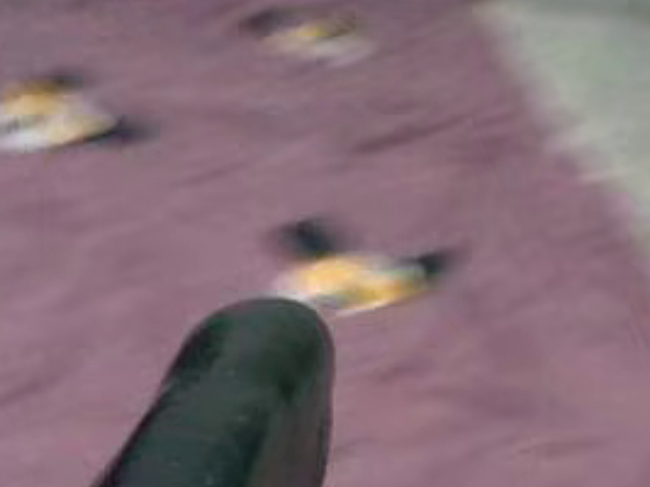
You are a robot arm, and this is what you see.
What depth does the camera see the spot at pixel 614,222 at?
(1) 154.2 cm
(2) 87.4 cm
(2)
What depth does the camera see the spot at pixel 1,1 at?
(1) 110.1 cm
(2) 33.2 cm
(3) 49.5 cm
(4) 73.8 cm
(1)
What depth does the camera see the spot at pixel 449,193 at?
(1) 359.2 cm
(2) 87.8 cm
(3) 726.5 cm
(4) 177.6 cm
(2)
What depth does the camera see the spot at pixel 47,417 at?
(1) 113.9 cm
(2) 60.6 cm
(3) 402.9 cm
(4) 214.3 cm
(2)
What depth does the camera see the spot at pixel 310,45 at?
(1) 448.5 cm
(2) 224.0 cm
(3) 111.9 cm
(3)
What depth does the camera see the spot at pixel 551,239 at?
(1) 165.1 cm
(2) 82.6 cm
(2)
